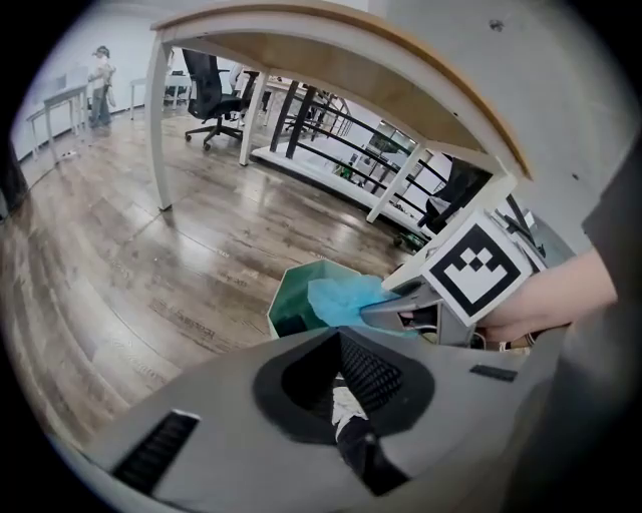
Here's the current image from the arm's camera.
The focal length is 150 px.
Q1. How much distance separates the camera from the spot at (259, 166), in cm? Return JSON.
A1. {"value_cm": 101.0}

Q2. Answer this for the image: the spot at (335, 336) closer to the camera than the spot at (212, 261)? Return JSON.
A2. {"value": true}

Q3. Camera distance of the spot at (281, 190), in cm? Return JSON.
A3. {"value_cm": 91.2}

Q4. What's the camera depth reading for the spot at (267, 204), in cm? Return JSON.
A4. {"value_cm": 76.9}

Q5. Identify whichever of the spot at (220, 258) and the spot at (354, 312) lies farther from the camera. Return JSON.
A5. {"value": "spot at (220, 258)"}

